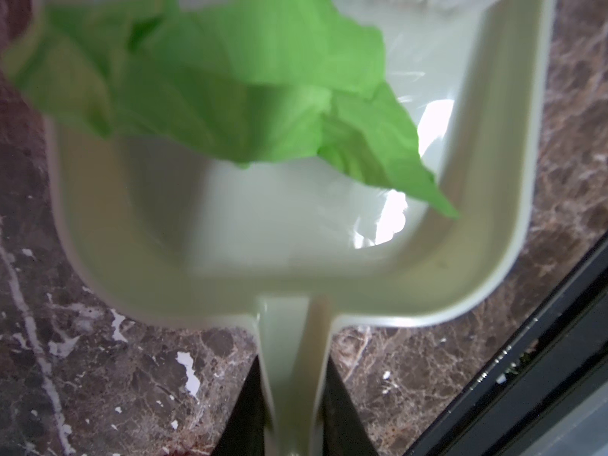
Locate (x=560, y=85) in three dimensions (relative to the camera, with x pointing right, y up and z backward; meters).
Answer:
(0.087, 0.045, -0.089)

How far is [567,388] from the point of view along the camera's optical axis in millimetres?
143

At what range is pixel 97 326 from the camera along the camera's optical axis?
127 mm

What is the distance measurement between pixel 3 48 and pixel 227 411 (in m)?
0.18

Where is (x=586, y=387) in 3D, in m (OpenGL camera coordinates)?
(0.145, -0.077, -0.141)

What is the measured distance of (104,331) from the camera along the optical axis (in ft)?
0.42

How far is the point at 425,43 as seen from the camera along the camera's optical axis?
2.88 inches

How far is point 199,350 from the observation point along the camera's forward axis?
0.437 ft

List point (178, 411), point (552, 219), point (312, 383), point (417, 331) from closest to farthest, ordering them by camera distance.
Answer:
point (312, 383) < point (552, 219) < point (417, 331) < point (178, 411)

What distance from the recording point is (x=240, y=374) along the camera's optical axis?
0.458ft

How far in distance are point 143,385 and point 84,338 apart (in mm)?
39

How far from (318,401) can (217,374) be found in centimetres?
9.1

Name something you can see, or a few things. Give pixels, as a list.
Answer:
- bright green paper scrap (231, 86)
- pale green dustpan (291, 257)

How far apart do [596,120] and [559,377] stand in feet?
0.40

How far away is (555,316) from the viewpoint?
0.411 ft

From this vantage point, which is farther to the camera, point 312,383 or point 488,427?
point 488,427

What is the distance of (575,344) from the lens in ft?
0.43

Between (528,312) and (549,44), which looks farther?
(528,312)
